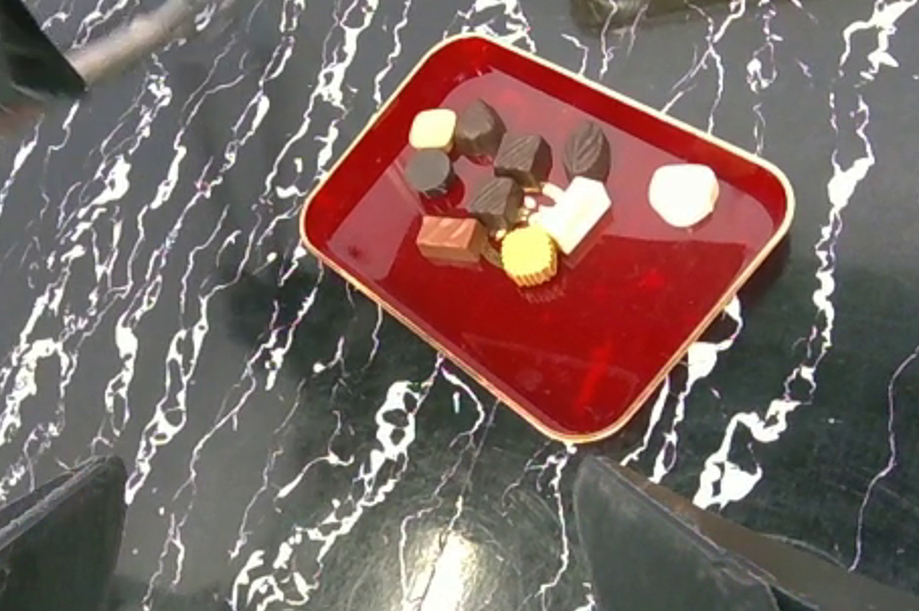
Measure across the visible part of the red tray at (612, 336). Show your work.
Actual size ~ 16.7 cm
Opposite edges: (441, 351), (635, 102)
Apparent size = sqrt((635 - 441)**2 + (351 - 102)**2) = 316 px
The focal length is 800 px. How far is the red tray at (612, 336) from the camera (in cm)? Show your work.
Depth = focal length * actual size / apparent size = 800 * 16.7 / 316 = 42.3 cm
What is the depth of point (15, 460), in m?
0.561
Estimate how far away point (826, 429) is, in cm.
34.8
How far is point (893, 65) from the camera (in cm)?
38.6
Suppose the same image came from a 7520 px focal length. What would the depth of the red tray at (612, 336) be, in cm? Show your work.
Depth = focal length * actual size / apparent size = 7520 * 16.7 / 316 = 397.4 cm
